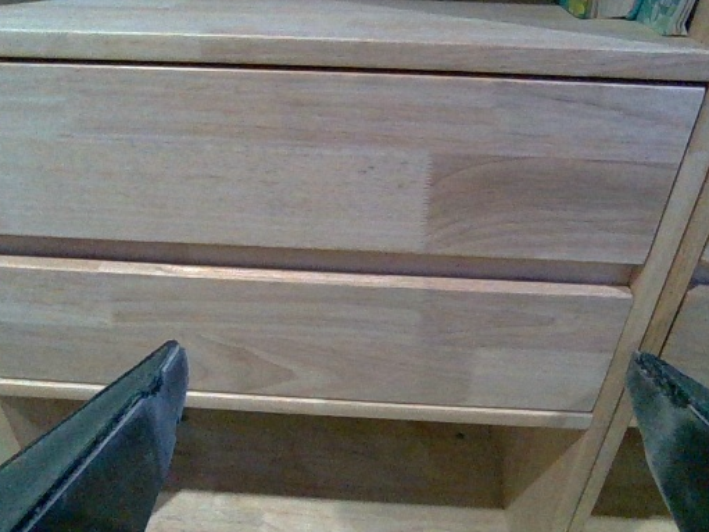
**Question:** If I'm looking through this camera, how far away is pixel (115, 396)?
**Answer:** 8.2 cm

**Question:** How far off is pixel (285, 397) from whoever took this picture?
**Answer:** 51.8 cm

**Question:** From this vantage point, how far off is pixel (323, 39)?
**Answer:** 33.5 cm

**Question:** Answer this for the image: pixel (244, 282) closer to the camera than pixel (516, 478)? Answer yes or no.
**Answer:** yes

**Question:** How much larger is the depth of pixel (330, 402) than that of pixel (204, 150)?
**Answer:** 13.6 cm

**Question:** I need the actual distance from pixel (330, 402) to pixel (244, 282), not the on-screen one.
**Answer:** 14.9 cm

